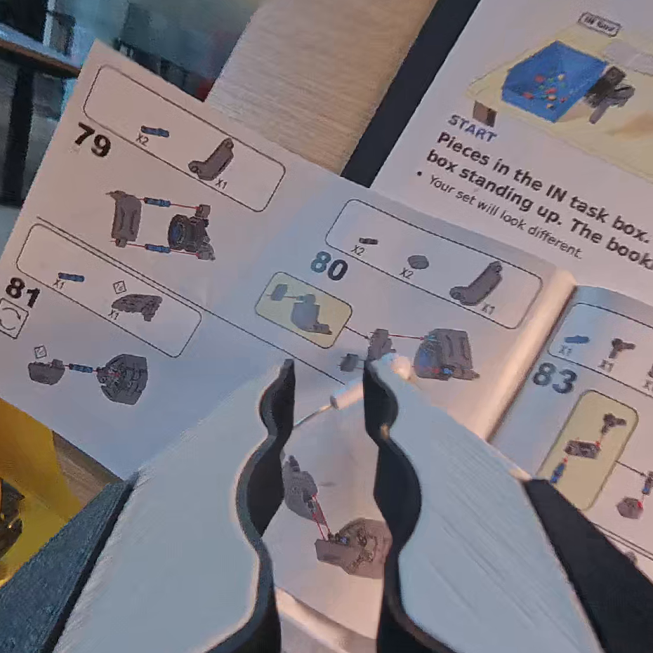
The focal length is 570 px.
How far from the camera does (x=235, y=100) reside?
22.4 centimetres

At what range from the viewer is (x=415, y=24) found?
0.218 meters

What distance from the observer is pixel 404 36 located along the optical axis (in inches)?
8.56

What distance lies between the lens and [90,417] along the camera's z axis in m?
0.199

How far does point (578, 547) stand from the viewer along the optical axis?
7.7 cm

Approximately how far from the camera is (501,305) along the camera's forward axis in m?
0.173

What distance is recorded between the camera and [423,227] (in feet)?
0.619

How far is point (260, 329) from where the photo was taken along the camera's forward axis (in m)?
0.189
